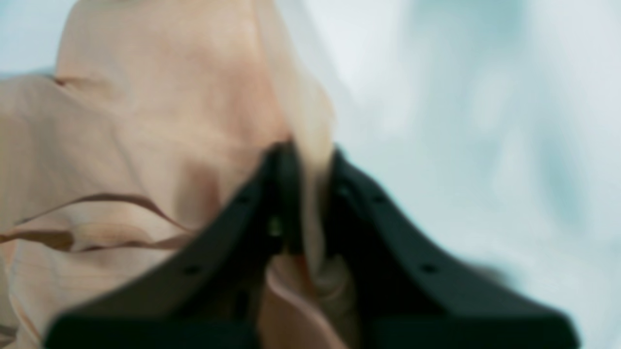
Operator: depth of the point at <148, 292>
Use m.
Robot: 0.052
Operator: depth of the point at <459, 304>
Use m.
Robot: 0.048
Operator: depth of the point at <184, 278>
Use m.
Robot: 0.055
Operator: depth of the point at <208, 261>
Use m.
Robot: 0.061
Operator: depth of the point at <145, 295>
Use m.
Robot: 0.051
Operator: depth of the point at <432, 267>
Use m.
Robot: 0.058
